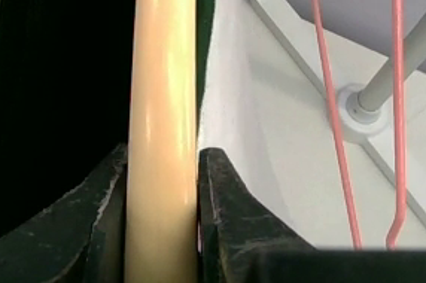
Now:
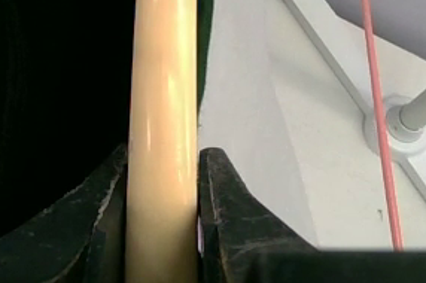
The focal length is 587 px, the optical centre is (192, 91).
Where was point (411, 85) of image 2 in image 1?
[365, 74]
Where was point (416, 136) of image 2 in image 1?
[374, 117]
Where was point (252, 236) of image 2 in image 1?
on the gripper
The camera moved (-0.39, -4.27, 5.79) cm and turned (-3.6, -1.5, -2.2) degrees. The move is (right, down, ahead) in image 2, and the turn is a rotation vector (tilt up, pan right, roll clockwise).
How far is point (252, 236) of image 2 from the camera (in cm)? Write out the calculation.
Match in image 1: it moves with the camera, so can't triangulate
Depth ~ 8.8 cm
